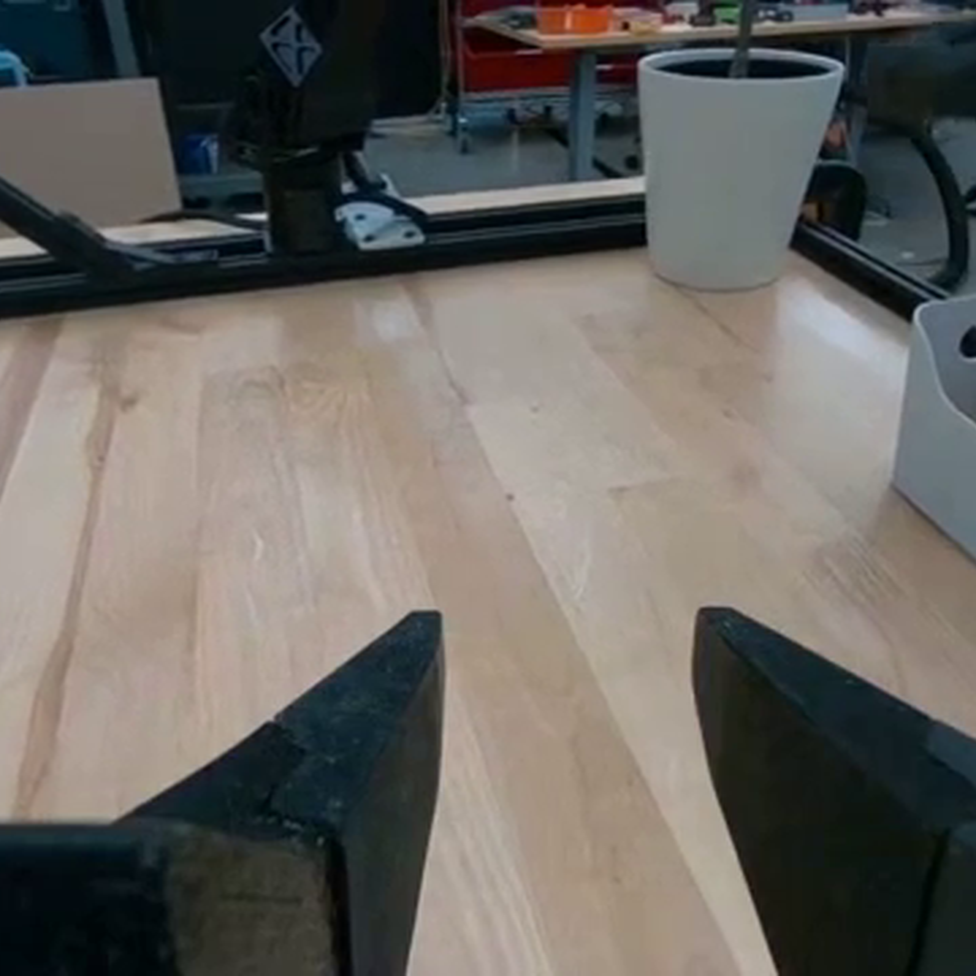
On a centred gripper, which side is a bumper pad against the white plant pot @ <733, 131> least needed, left or right? Answer in JSON.

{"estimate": "left"}

Gust hitting the white plant pot @ <733, 131> on its centre-facing side: would it move right or left in the photo? Answer in JSON.

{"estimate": "right"}

